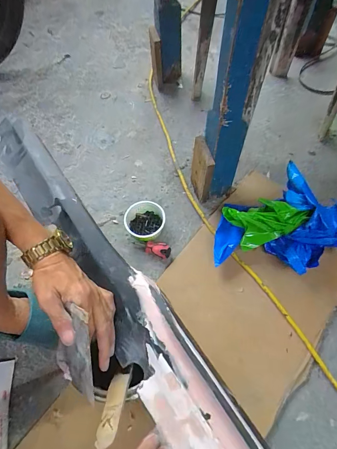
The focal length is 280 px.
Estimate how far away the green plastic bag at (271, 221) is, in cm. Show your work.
Opposite edges: (233, 225), (311, 210)
True span across the view ≈ 17.2 cm
Span in pixels = √((311 - 233)² + (225 - 210)²) = 79 px
Depth = focal length · true span / span in pixels = 280 · 17.2 / 79 = 61.0 cm
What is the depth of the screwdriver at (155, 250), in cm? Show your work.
Opposite edges: (142, 242), (170, 253)
True span across the view ≈ 6.9 cm
Span in pixels = √((170 - 142)² + (253 - 242)²) = 30 px
Depth = focal length · true span / span in pixels = 280 · 6.9 / 30 = 64.4 cm
